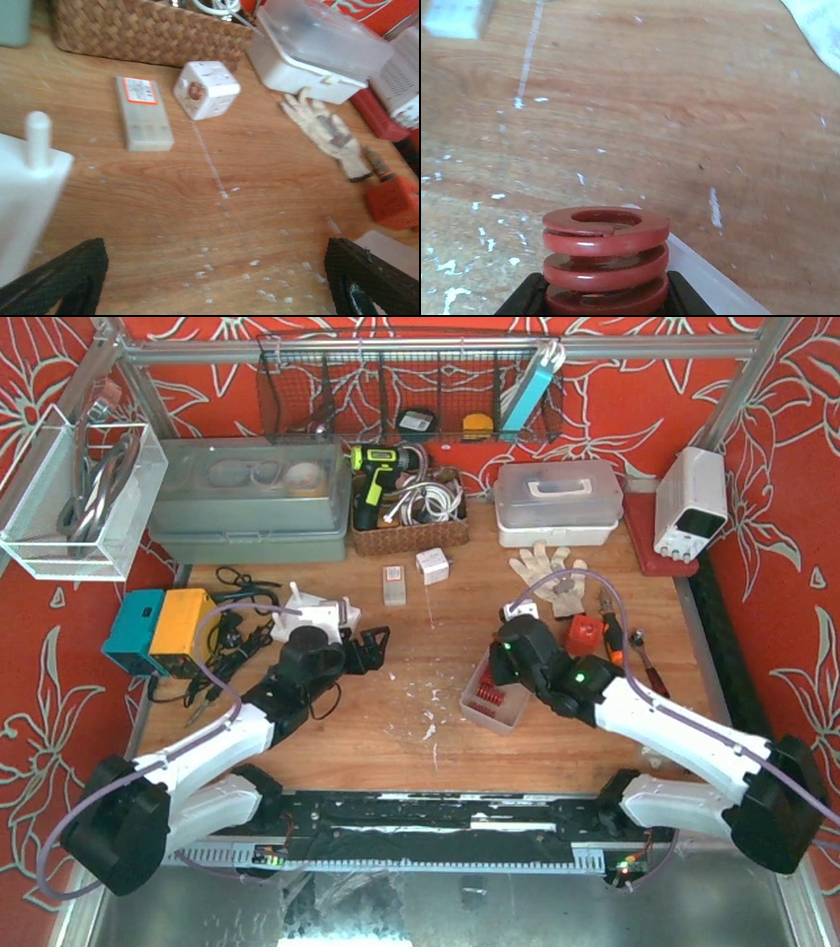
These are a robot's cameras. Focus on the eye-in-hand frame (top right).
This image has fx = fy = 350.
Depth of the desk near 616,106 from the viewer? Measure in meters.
0.277 m.
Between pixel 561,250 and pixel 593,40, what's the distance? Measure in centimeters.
26.3 cm.
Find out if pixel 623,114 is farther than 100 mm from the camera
Yes.
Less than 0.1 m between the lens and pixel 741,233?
No.
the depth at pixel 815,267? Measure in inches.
8.9 in.
